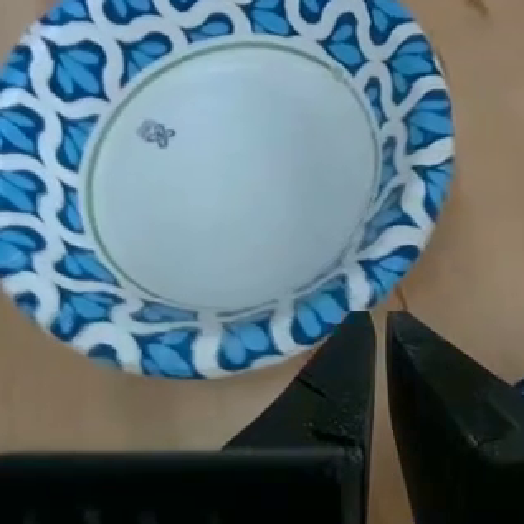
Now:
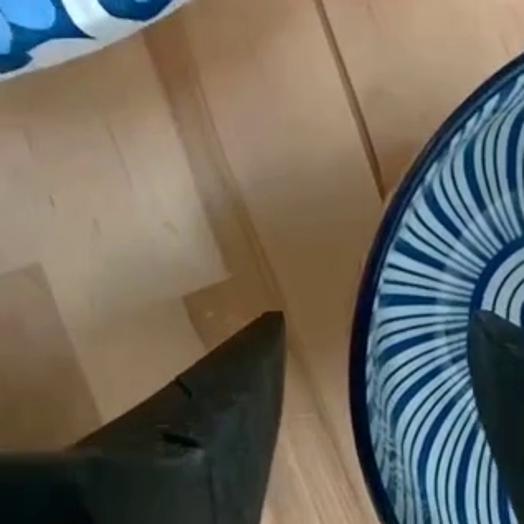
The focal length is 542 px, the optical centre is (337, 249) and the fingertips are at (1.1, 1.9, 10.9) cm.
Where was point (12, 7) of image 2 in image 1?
[247, 339]
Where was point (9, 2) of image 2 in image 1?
[245, 337]
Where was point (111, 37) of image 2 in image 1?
[294, 354]
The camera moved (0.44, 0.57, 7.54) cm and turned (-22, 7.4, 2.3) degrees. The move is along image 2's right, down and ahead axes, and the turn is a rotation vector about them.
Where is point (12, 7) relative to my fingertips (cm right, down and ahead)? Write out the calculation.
Same point in image 1: (247, 339)
Lens distortion: small
Corrected for the turn = (247, 339) rotated by (22, -7.4, -2.3) degrees = (171, 133)
Disparity in x = 171 - 12 = 159 px
Pixels from centre = 171 - 337 = -166 px
Depth = (focal length × move right - pixels from centre × move ahead) / disparity = (542 × 0.44 - (-166) × 7.54) / 159 = (238.48 - (-1251.64)) / 159 = 1490.12 / 159 = 9.4 cm
Right of the camera = (x - centre x) × depth / focal length = (12 - 337) × 9.4 / 542 = -5.6 cm
Down from the camera = (y - centre y) × depth / focal length = (7 - 249) × 9.4 / 542 = -4.2 cm
Offset = (right, down, depth) - fingertips = (-5.6, -4.2, 9.4) - (1.1, 1.9, 10.9) = (-6.7, -6.1, -1.5) cm
Would closing now pinch that exact spot? no
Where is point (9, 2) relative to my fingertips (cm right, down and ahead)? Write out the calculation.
Same point in image 1: (245, 337)
Lens distortion: small
Corrected for the turn = (245, 337) rotated by (22, -7.4, -2.3) degrees = (168, 131)
Disparity in x = 168 - 9 = 159 px
Pixels from centre = 168 - 337 = -169 px
Depth = (focal length × move right - pixels from centre × move ahead) / disparity = (542 × 0.44 - (-169) × 7.54) / 159 = (238.48 - (-1274.26)) / 159 = 1512.74 / 159 = 9.5 cm
Right of the camera = (x - centre x) × depth / focal length = (9 - 337) × 9.5 / 542 = -5.7 cm
Down from the camera = (y - centre y) × depth / focal length = (2 - 249) × 9.5 / 542 = -4.3 cm
Offset = (right, down, depth) - fingertips = (-5.7, -4.3, 9.5) - (1.1, 1.9, 10.9) = (-6.8, -6.2, -1.4) cm
Would closing now pinch that exact spot? no
